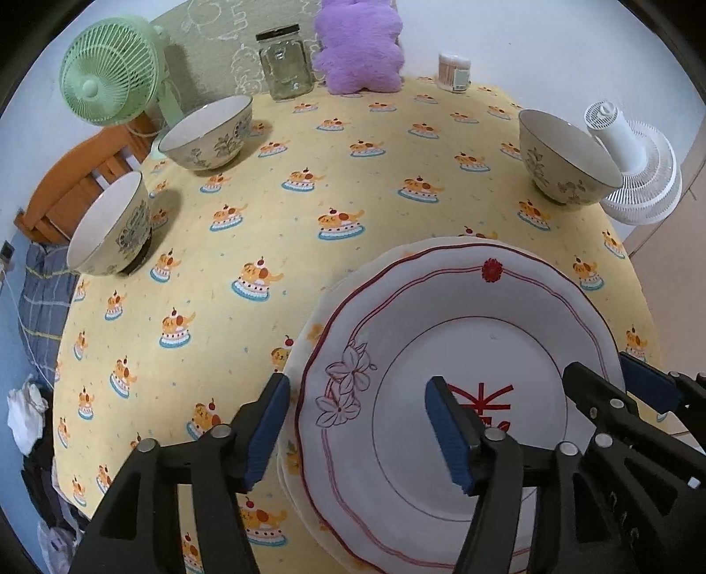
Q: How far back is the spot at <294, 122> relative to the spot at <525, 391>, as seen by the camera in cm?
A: by 17.5 centimetres
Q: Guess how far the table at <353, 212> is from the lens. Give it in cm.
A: That's 22.0 centimetres.
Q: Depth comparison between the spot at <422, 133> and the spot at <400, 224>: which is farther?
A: The spot at <422, 133>.
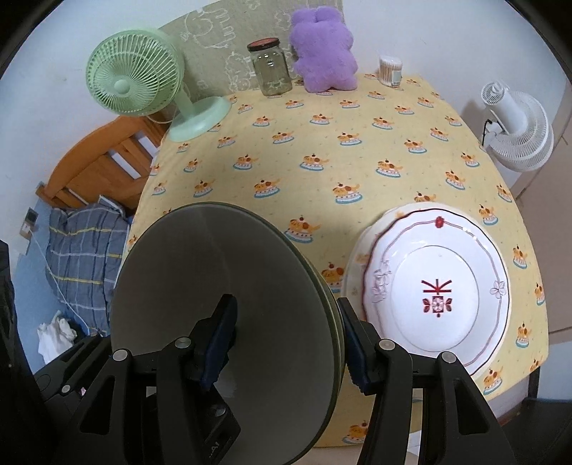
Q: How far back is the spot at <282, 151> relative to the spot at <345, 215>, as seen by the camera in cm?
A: by 7.0 centimetres
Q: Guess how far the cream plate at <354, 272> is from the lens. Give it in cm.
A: That's 20.0 centimetres.
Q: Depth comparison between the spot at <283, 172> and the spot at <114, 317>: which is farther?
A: The spot at <283, 172>.
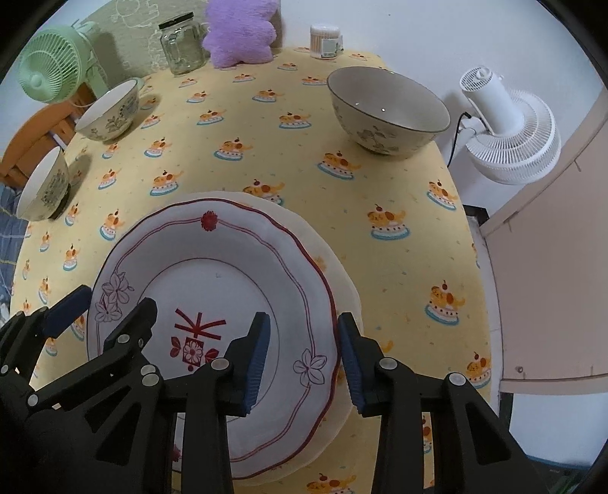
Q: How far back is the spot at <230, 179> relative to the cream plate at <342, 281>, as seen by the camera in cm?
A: by 7.5 centimetres
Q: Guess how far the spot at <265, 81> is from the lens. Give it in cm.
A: That's 28.2 centimetres.
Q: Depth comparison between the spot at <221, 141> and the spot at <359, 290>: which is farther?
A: The spot at <221, 141>.
